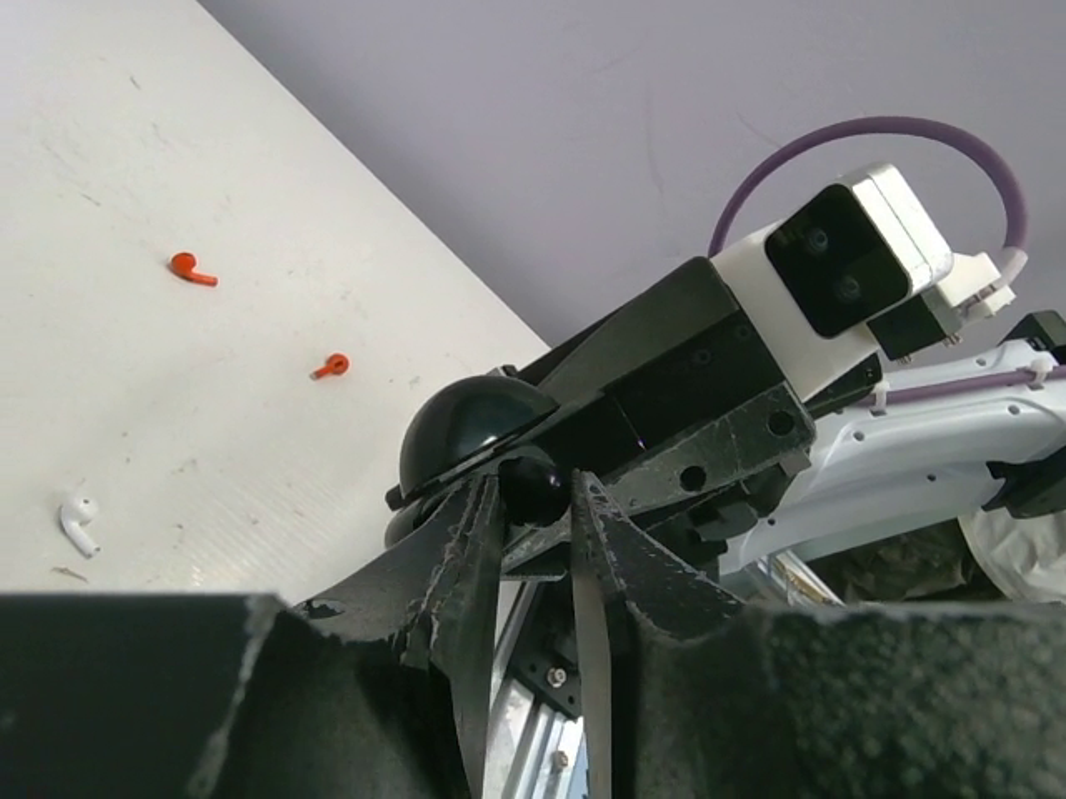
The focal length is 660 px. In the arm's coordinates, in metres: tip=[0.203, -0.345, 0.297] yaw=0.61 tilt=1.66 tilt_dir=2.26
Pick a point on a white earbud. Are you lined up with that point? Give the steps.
White earbud: pixel (79, 508)
Spot straight below the gripper: (151, 775)
Error right in the image ≈ -0.085 m
Error up in the image ≈ 0.105 m
Image right, in the arm's axes = (cos(yaw), sin(yaw)) = (cos(0.61), sin(0.61)) = (0.820, 0.573)
Image up, in the arm's axes = (-sin(yaw), cos(yaw)) = (-0.573, 0.820)
Move = error right × image right + error up × image up = -0.085 × (0.820, 0.573) + 0.105 × (-0.573, 0.820) = (-0.130, 0.037) m
New position = tip + move = (0.203, -0.345) + (-0.130, 0.037) = (0.073, -0.308) m
Distance to move = √((-0.130)² + 0.037²) = 0.135 m
Lined up (within 0.02 m)? 0.135 ≥ 0.02, so no
